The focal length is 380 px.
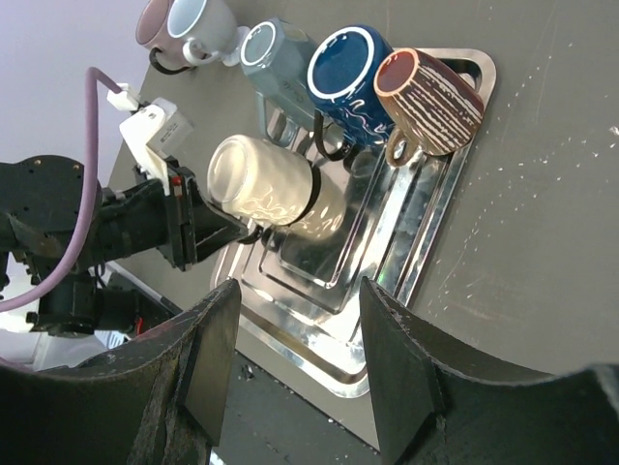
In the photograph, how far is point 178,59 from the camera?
0.61 meters

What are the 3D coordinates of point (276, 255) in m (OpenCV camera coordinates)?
(-0.040, 0.023, 0.453)

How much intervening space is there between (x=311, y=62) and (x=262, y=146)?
9.4 centimetres

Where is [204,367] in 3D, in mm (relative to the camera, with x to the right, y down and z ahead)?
(-26, 32, 93)

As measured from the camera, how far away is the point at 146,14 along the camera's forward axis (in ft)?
2.00

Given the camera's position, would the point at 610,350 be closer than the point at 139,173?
Yes

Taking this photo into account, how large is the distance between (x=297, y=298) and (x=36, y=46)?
2.138 ft

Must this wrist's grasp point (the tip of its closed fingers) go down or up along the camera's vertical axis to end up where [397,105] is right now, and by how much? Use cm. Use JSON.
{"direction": "up", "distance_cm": 12.3}

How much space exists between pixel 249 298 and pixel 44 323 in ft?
0.85

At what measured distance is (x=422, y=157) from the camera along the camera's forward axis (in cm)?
36.6

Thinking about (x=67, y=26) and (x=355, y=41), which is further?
(x=67, y=26)

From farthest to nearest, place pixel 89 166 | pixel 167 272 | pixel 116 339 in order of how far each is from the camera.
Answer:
1. pixel 116 339
2. pixel 167 272
3. pixel 89 166

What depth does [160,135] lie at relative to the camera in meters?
0.31

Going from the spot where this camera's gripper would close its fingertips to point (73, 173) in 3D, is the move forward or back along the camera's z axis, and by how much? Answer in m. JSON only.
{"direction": "forward", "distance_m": 0.108}

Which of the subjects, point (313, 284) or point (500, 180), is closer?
point (500, 180)

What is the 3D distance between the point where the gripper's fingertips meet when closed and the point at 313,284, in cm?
26.6

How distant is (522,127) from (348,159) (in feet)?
0.56

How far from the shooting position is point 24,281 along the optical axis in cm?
44.9

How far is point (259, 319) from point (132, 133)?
9.64 inches

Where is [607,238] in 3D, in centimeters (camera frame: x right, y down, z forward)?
(21.5, 0.2, 27.0)

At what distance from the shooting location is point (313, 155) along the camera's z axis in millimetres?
450

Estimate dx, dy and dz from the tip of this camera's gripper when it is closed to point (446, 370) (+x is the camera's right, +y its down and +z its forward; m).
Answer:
(0.028, 0.004, -0.083)

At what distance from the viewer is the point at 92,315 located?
510 mm

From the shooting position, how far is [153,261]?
609mm

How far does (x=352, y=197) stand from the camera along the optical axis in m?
0.41

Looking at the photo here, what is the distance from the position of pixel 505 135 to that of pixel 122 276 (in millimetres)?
603

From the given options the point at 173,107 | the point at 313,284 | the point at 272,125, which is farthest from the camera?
the point at 272,125
